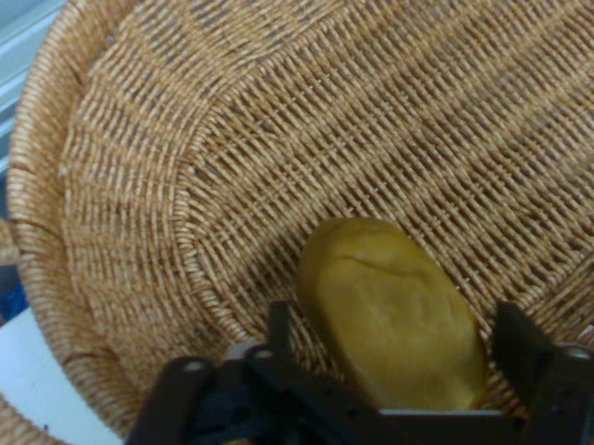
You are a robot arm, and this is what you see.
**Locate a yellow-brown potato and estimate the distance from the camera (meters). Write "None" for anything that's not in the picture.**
(x=390, y=316), 0.19 m

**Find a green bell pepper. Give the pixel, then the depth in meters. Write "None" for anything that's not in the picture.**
None

